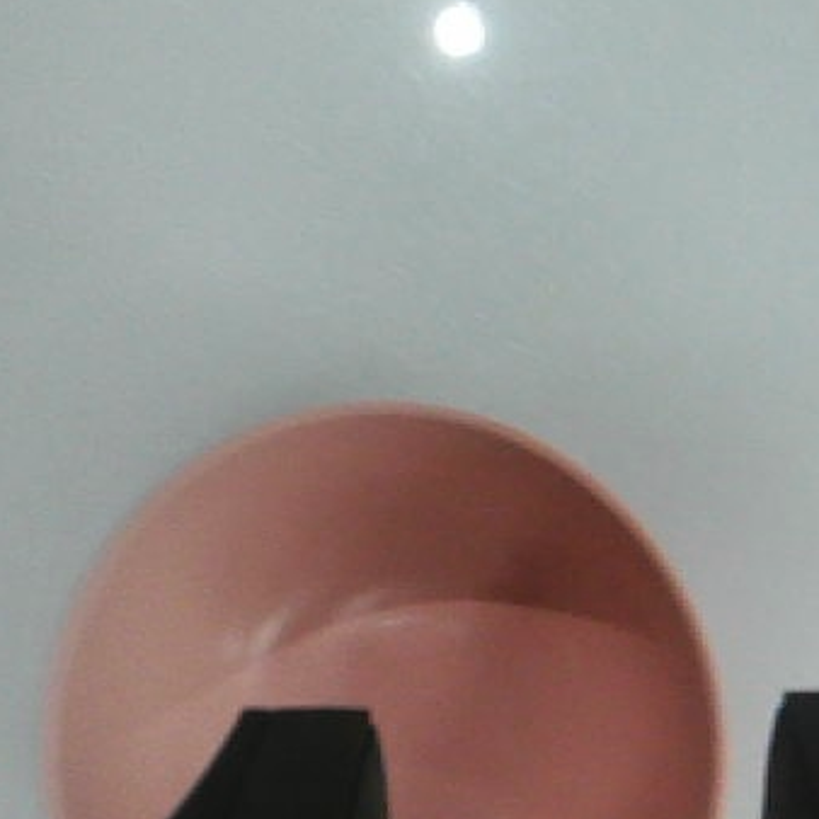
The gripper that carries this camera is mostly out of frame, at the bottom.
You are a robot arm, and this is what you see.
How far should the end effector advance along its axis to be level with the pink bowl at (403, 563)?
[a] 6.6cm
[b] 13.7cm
b
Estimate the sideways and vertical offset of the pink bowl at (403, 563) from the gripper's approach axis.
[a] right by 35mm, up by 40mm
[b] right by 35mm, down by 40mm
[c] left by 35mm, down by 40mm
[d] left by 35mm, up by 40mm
c
